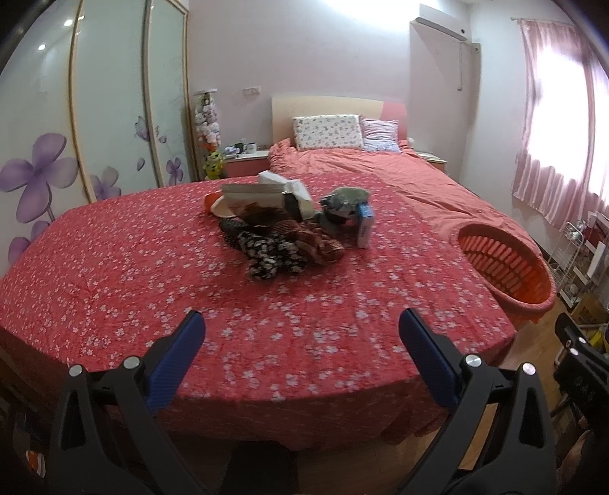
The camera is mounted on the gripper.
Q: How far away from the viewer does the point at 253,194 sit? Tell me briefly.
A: Depth: 27.3 cm.
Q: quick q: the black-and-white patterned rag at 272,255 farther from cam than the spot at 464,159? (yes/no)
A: no
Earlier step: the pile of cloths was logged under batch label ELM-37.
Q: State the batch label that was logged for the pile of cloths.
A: The pile of cloths was logged under batch label ELM-37.
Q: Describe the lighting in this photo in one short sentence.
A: Bright daylight comes through the window on the right, leaving the bottom corners dark.
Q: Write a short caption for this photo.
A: Gripper facing a cluttered bedroom table
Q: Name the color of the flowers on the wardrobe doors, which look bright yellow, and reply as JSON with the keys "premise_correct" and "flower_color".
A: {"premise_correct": false, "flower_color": "purple"}
